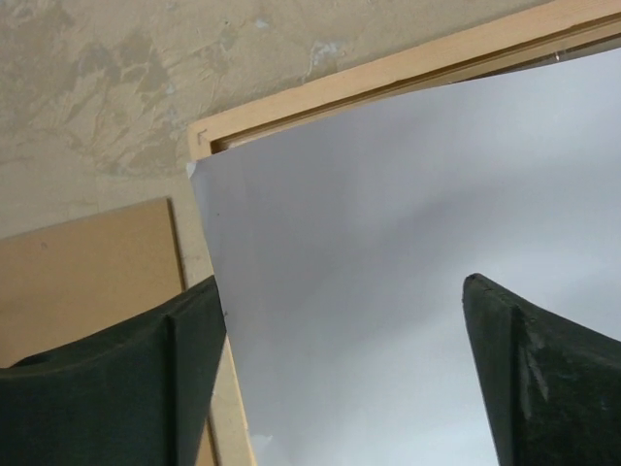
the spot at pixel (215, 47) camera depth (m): 0.276
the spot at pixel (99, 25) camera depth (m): 0.313
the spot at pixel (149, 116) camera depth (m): 0.298
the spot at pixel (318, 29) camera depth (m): 0.248
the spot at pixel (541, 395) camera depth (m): 0.084
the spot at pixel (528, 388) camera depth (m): 0.091
